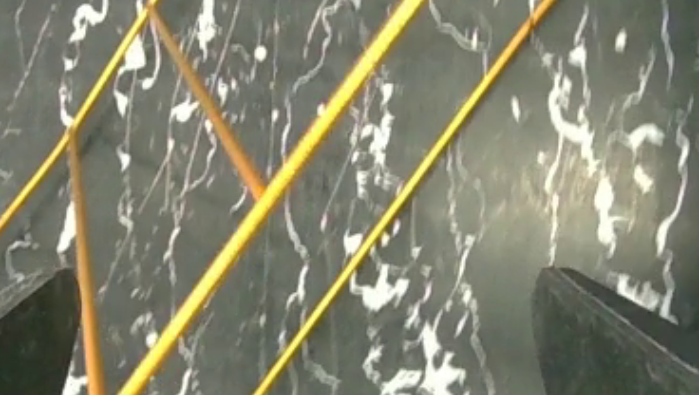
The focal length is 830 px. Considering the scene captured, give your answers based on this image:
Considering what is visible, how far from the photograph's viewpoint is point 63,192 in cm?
48.8

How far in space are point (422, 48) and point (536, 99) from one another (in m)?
0.065

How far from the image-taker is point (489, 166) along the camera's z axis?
42.1 cm

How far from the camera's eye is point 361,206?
437 millimetres

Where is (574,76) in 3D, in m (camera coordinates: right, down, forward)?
(0.111, -0.060, 0.411)

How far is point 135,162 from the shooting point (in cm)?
47.6

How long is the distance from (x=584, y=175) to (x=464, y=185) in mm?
58

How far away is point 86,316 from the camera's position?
47.9 cm

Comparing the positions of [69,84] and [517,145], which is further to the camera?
[69,84]

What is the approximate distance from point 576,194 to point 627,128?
0.040m

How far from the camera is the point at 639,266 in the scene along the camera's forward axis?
39.9 cm

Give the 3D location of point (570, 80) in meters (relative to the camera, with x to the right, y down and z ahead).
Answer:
(0.109, -0.058, 0.411)

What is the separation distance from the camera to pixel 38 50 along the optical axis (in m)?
0.498

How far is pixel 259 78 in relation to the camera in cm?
45.7

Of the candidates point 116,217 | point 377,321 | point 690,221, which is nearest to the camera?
point 690,221

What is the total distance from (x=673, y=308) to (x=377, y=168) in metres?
0.159

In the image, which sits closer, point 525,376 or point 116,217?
point 525,376

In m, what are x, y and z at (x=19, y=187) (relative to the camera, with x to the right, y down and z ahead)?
(-0.203, -0.006, 0.497)

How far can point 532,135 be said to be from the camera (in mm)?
415

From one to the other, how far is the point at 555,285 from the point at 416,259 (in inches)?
11.39

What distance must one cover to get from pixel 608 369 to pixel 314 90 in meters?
0.348

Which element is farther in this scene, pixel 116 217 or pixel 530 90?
pixel 116 217

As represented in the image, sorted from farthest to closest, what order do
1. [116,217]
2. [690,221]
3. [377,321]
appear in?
[116,217] > [377,321] > [690,221]
